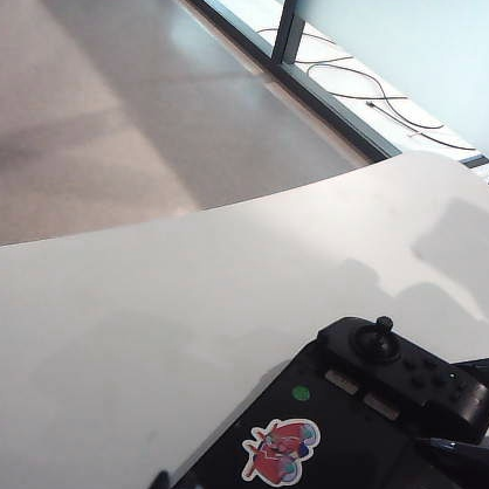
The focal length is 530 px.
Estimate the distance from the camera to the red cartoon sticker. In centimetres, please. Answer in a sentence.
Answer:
Relative to the camera, the red cartoon sticker sits at a depth of 27.5 centimetres.
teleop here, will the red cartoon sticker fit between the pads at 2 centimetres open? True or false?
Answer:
False
